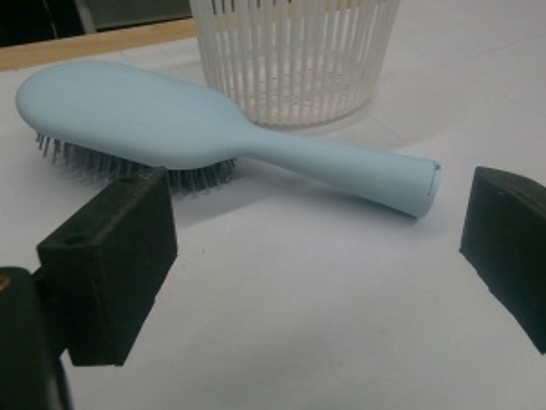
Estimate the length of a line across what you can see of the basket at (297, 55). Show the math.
True size ≈ 12.2 cm
Edges: (201, 63), (382, 63)
Size in the image = 382 - 201 = 181 px
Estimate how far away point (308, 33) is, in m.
0.22
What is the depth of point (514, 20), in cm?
46.5
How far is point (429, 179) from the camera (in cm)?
19.5
